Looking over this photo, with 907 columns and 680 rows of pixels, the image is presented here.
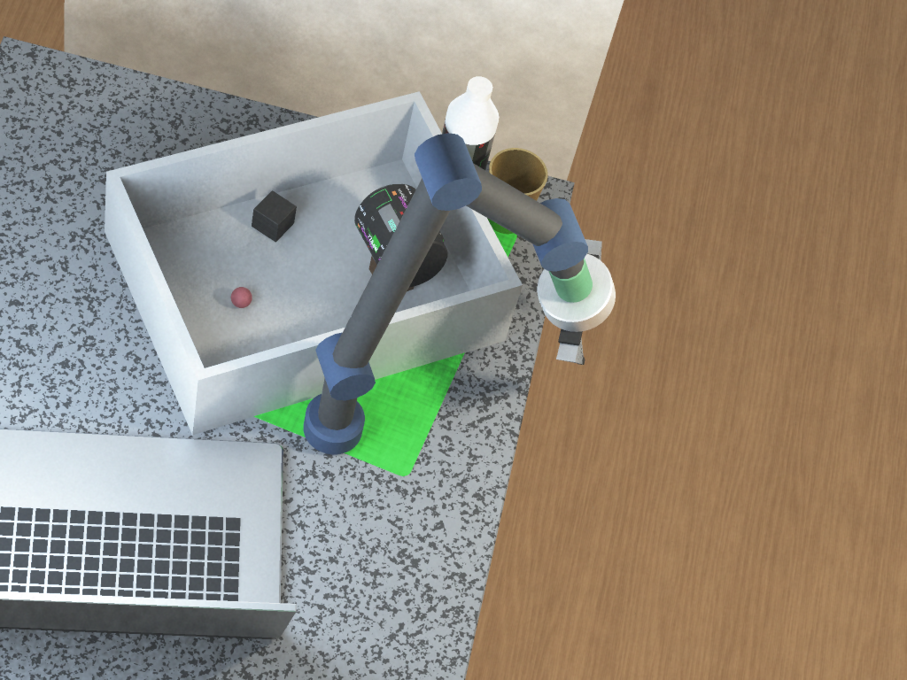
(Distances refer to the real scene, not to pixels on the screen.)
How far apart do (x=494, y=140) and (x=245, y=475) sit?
3.009ft

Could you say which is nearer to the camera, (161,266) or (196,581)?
(196,581)

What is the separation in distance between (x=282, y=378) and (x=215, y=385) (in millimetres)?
87

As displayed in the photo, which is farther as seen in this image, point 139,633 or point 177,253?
point 177,253

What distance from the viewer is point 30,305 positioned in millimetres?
2614

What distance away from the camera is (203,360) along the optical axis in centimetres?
260.5

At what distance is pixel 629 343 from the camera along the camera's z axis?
3528 millimetres

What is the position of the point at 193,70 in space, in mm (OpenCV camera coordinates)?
(-381, -396, 3274)

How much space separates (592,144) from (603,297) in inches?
51.87

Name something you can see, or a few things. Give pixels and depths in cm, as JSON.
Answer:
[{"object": "cube", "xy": [274, 216], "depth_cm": 268.6}, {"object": "laptop", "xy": [141, 535], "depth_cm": 246.0}]

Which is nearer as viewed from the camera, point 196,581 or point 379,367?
point 196,581

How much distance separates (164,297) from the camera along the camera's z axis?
2.505 meters

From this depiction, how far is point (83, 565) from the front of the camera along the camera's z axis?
2.431 m

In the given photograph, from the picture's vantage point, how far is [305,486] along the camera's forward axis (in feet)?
8.327

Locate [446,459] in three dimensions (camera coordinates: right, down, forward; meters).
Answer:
(-0.008, 0.139, 2.585)

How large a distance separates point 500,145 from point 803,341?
649mm

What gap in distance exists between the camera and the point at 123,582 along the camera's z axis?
242.6cm

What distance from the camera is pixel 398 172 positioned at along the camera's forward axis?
9.177 ft
